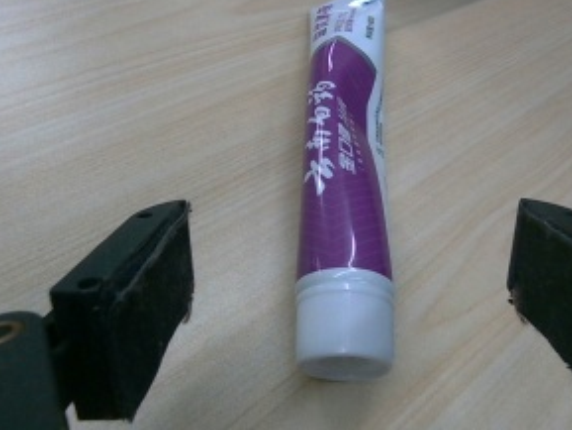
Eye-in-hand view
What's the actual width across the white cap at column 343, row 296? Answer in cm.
It's about 2.6 cm across.

